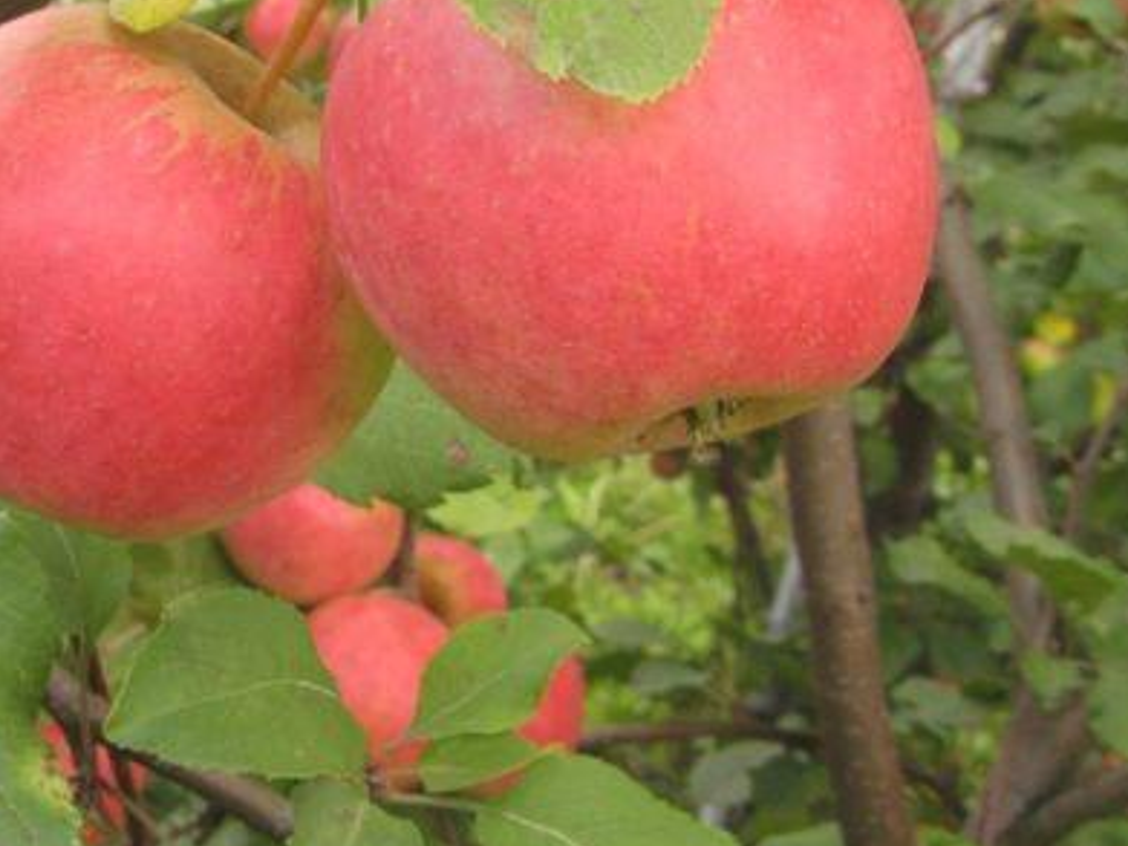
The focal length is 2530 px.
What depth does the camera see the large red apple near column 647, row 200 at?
Roughly 30.2 centimeters.

